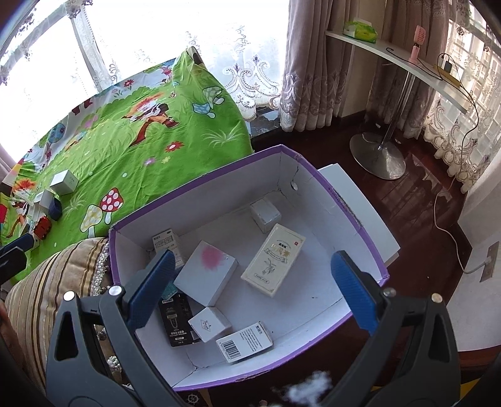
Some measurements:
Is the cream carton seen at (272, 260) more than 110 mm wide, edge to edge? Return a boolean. False
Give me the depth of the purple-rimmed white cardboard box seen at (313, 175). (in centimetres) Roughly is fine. ~26 cm.
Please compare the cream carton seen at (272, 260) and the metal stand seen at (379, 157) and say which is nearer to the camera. The cream carton.
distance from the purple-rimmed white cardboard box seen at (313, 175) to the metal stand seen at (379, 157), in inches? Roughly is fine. ~43 in.
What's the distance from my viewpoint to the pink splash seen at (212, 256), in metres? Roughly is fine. ~0.28 m.
